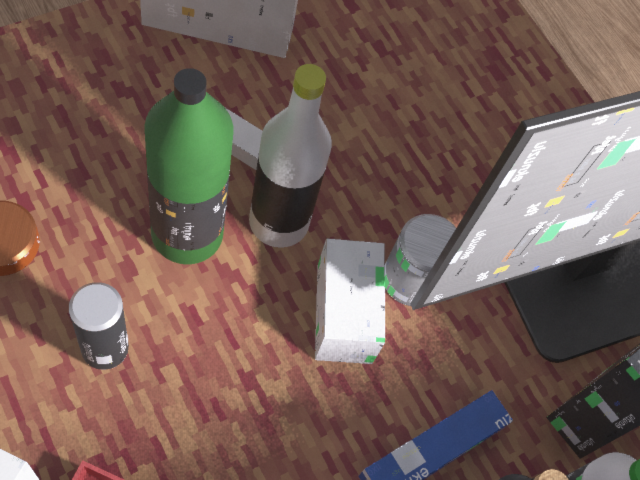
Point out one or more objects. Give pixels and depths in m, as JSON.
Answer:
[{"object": "can", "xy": [415, 255], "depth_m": 1.009}, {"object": "bottle", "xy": [188, 170], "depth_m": 0.885}]

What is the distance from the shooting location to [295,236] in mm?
1095

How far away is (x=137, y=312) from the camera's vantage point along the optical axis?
3.443 ft

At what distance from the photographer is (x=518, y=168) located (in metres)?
0.704

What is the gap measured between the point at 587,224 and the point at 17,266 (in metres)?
0.633

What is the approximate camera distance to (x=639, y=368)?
0.869 m

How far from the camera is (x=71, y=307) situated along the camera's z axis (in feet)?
2.961

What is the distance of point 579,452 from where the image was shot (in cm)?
103.9

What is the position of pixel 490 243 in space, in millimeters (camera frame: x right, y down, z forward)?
(161, 3, 847)

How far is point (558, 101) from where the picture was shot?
50.14 inches

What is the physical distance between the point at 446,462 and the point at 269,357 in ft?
0.765

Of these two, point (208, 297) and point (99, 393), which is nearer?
point (99, 393)

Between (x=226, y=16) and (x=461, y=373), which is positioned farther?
(x=226, y=16)

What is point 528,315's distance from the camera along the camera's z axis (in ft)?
3.634

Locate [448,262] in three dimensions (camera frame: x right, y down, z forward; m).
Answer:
(0.122, 0.021, 0.854)

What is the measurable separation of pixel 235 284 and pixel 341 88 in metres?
0.328

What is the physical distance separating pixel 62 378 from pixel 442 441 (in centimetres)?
42.8

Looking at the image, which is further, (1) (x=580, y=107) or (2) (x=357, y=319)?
(2) (x=357, y=319)
